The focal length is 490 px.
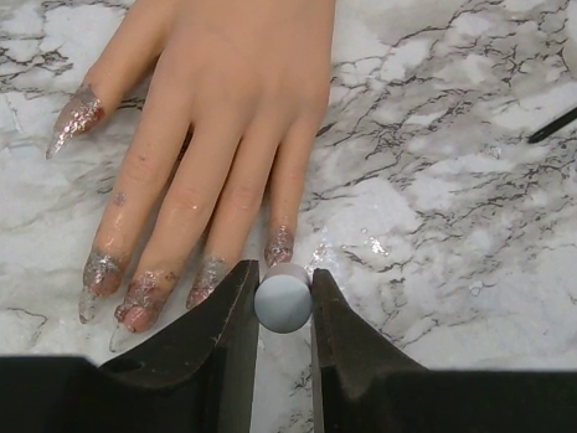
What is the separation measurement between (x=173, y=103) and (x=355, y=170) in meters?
0.08

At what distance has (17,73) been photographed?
0.652ft

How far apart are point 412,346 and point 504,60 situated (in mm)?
216

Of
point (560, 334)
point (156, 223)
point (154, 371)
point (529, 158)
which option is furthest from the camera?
point (529, 158)

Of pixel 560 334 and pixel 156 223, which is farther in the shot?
pixel 560 334

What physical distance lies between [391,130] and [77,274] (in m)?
0.15

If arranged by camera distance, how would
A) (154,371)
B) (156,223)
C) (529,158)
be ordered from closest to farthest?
(154,371)
(156,223)
(529,158)

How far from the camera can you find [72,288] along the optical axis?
18.1 cm

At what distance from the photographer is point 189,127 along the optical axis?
184 mm

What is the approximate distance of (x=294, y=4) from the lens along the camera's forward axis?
19.1 centimetres

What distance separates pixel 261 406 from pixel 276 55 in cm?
13.3

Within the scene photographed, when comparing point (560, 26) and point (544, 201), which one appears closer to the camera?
point (544, 201)

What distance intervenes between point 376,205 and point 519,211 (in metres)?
0.07

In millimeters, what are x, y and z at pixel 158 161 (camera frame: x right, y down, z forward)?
(-46, -19, 174)

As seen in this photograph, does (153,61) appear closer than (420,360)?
No

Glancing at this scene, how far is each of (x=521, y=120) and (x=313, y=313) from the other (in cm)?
17.9

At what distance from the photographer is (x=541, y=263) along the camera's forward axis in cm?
22.3

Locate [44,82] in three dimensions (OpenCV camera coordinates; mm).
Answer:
(-100, -55, 200)

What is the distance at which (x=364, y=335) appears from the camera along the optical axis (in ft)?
0.30

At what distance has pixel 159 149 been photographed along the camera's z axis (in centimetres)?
17.4

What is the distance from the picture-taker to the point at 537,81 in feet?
0.82

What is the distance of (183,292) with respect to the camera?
0.612 ft

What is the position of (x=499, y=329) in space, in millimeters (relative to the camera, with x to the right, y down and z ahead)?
(93, 50, 210)
